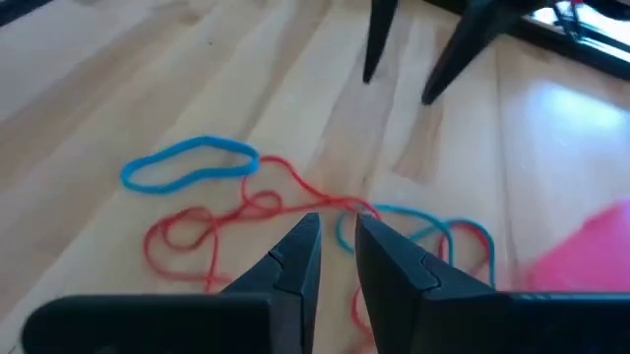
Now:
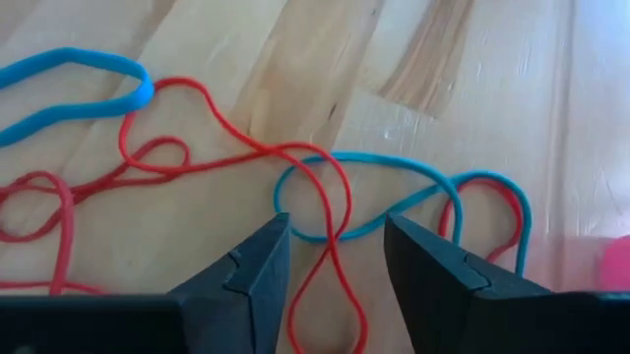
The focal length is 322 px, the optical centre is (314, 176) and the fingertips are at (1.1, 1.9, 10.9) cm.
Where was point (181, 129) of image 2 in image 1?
[275, 187]
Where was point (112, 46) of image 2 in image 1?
[230, 136]
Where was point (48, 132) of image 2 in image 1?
[195, 184]
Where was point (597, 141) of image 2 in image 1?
[528, 201]
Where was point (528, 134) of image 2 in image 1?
[485, 196]
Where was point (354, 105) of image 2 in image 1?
[378, 178]
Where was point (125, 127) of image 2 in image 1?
[244, 182]
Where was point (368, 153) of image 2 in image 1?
[390, 205]
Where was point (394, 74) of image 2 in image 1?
[400, 159]
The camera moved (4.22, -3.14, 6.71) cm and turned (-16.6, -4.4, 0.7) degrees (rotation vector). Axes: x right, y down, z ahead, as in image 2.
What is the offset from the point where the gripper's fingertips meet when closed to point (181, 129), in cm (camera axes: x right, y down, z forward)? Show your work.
Same point in image 1: (275, 187)
Lens distortion: small
Corrected for the turn = (275, 187) rotated by (16.6, 4.4, -0.7) degrees = (299, 92)
Disparity in x = 299 - 181 = 118 px
Pixels from centre = 299 - 314 = -15 px
Depth = (focal length * move right - pixels from centre * move ahead) / disparity = (322 * 4.22 - (-15) * 6.71) / 118 = (1358.84 - (-100.65)) / 118 = 1459.49 / 118 = 12.4 cm
Right of the camera = (x - centre x) * depth / focal length = (181 - 314) * 12.4 / 322 = -5.1 cm
Down from the camera = (y - centre y) * depth / focal length = (129 - 176) * 12.4 / 322 = -1.8 cm
Offset = (right, down, depth) - fingertips = (-5.1, -1.8, 12.4) - (1.1, 1.9, 10.9) = (-6.2, -3.7, 1.5) cm
Between the fingers? no
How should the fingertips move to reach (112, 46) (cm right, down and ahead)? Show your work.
Same point in image 1: (230, 136)
Lens distortion: small
Corrected for the turn = (230, 136) rotated by (16.6, 4.4, -0.7) degrees = (249, 37)
Disparity in x = 249 - 112 = 137 px
Pixels from centre = 249 - 314 = -65 px
Depth = (focal length * move right - pixels from centre * move ahead) / disparity = (322 * 4.22 - (-65) * 6.71) / 137 = (1358.84 - (-436.15)) / 137 = 1794.99 / 137 = 13.1 cm
Right of the camera = (x - centre x) * depth / focal length = (112 - 314) * 13.1 / 322 = -8.2 cm
Down from the camera = (y - centre y) * depth / focal length = (46 - 176) * 13.1 / 322 = -5.3 cm
Offset = (right, down, depth) - fingertips = (-8.2, -5.3, 13.1) - (1.1, 1.9, 10.9) = (-9.3, -7.2, 2.2) cm
Between the fingers? no
